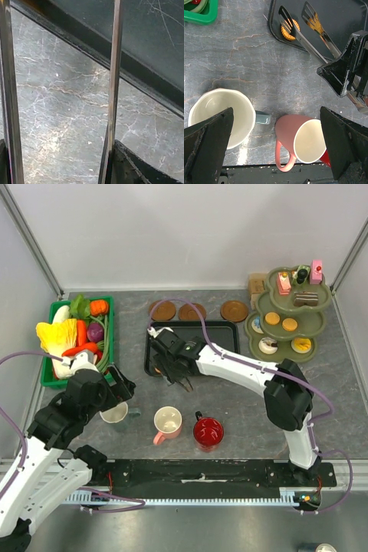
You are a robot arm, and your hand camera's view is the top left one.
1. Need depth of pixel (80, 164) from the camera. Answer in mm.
From the viewpoint of this photo, pixel (80, 164) is 248 millimeters away.
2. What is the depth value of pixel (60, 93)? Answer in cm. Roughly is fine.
Relative to the camera, pixel (60, 93) sits at a depth of 23 centimeters.
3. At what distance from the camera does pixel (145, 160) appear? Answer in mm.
In camera coordinates, pixel (145, 160) has a depth of 254 millimeters.
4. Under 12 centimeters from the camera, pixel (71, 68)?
No.
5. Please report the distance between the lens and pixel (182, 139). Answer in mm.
The estimated depth of pixel (182, 139) from the camera is 252 millimeters.
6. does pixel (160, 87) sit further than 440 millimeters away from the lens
No.
